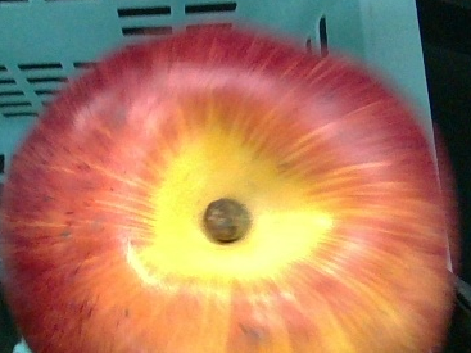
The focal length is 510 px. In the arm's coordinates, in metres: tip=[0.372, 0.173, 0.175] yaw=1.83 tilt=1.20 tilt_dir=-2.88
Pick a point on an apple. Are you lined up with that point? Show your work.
Apple: pixel (222, 239)
Where the gripper would land if lowered vertically: (217, 281)
Gap right in the image ≈ -0.001 m
Gap up in the image ≈ -0.007 m, ignoring height (the point only appears above the landing spot because of the viewpoint)
Image right, in the arm's axes = (cos(yaw), sin(yaw)) = (cos(1.83), sin(1.83)) = (-0.256, 0.967)
Image up, in the arm's axes = (-sin(yaw), cos(yaw)) = (-0.967, -0.256)
Move = gap right × image right + gap up × image up = -0.001 × (-0.256, 0.967) + (-0.007) × (-0.967, -0.256) = (0.007, 0.001) m
Goal = tip + move = (0.372, 0.173) + (0.007, 0.001) = (0.379, 0.174) m
Distance to move = √(0.007² + 0.001²) = 0.007 m
Lined up (within 0.02 m)? 0.007 < 0.02, so yes
